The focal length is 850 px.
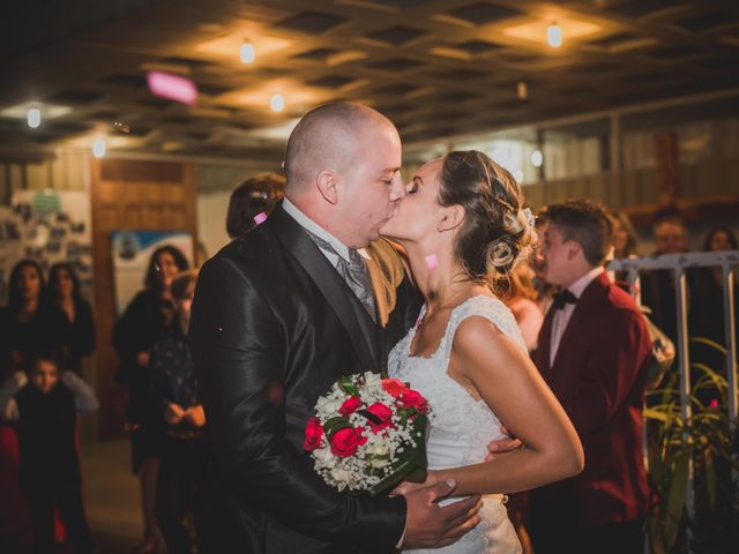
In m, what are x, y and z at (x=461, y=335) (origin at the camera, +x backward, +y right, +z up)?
(-2.19, 0.24, -0.15)

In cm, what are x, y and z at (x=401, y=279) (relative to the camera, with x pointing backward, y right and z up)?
(-267, 10, -1)

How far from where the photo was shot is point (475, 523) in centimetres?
223

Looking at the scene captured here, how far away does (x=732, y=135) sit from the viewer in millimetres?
10031

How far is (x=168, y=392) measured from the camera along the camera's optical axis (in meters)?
4.51

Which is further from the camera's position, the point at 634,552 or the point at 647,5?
the point at 647,5

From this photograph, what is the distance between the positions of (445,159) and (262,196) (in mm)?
1092

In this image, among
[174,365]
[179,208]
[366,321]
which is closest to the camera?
[366,321]

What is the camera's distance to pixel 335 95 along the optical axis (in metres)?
9.64

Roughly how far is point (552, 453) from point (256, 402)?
74 centimetres

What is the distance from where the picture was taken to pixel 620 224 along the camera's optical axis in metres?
5.15

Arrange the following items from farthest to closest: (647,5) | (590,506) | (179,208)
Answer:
(179,208)
(647,5)
(590,506)

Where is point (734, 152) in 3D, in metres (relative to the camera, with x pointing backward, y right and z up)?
(-9.98, 4.30, 1.46)

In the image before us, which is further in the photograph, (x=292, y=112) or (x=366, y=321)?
(x=292, y=112)

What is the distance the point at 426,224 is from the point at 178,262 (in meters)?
3.71

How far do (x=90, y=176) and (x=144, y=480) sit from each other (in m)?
7.21

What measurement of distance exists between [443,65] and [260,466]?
6.99 metres

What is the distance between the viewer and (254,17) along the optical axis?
6688 millimetres

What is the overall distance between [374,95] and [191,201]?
4.07 m

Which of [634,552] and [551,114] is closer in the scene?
[634,552]

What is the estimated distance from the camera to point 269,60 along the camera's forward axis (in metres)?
7.98

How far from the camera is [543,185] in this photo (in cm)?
1168

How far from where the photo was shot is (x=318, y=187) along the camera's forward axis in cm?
214
